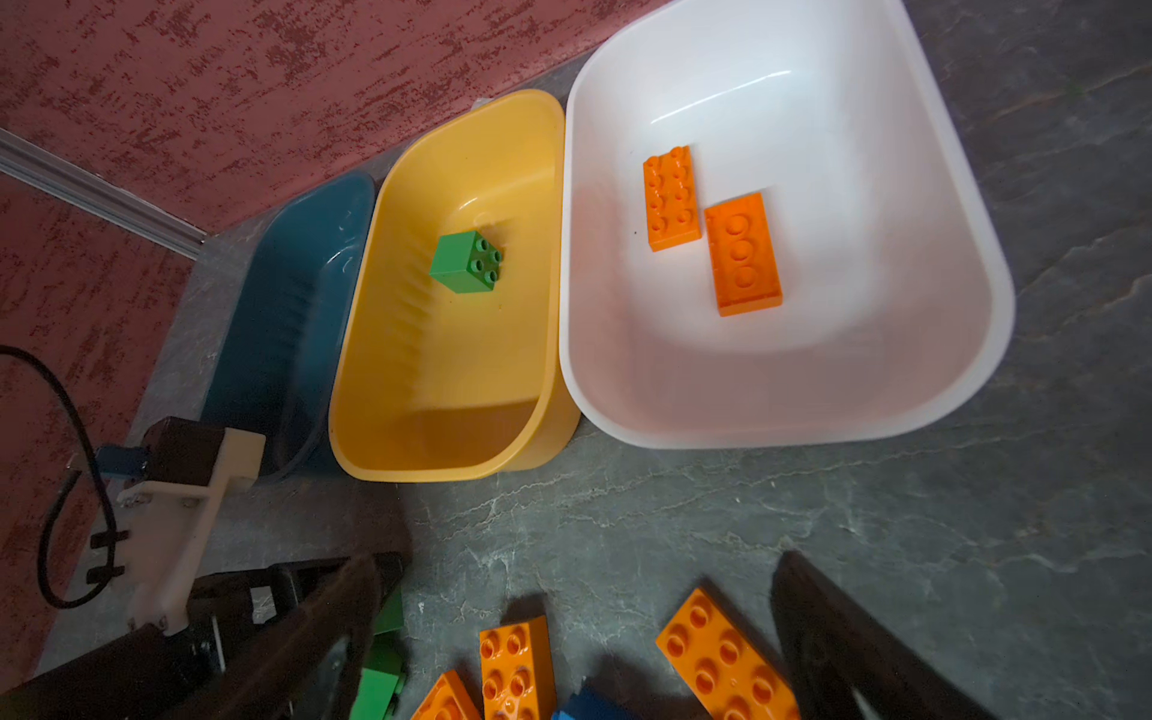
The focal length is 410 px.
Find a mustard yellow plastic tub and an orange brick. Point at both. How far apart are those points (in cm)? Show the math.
Mustard yellow plastic tub: at (453, 403), depth ~ 29.8 cm
Orange brick: at (746, 276), depth ~ 22.0 cm
Gap in the image plane ~ 19.5 cm
Depth gap = 29.8 - 22.0 = 7.8 cm
Total distance = sqrt(gap in the image plane**2 + depth gap**2) = sqrt(19.5**2 + 7.8**2) = 21.0 cm
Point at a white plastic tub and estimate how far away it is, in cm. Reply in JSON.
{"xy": [798, 93], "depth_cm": 25.2}
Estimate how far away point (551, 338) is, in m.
0.20
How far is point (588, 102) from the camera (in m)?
0.26
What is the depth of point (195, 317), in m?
0.56
